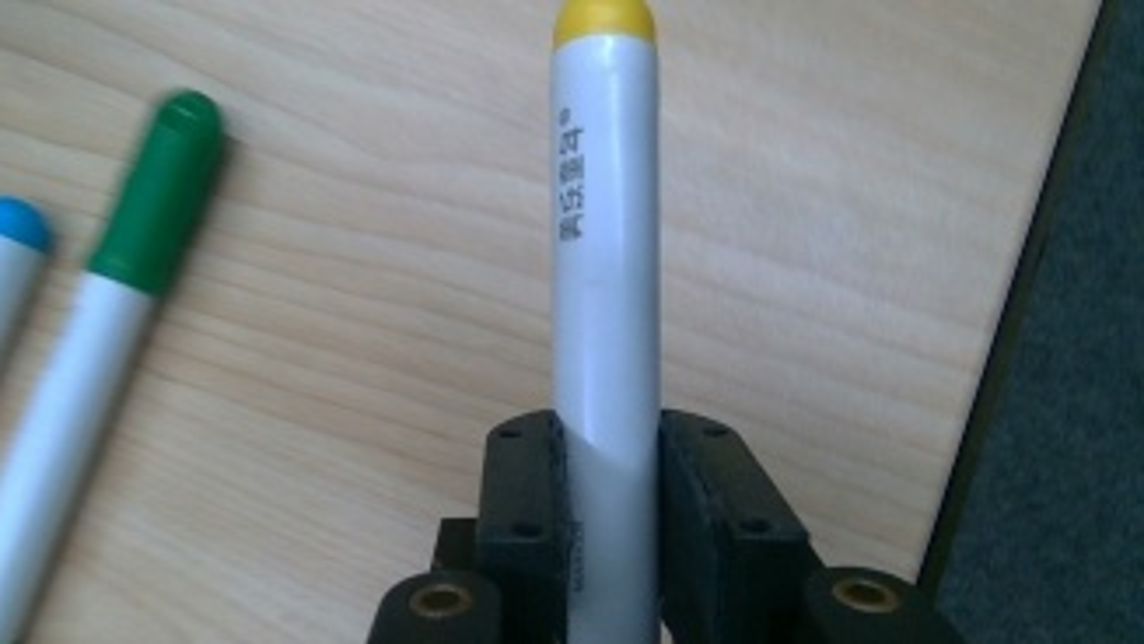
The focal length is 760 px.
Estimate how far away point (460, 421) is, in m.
0.172
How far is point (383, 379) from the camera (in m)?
0.174
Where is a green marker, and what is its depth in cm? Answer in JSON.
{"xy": [78, 383], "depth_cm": 16.2}
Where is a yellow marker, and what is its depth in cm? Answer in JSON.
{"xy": [603, 264], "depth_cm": 9.9}
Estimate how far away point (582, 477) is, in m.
0.099
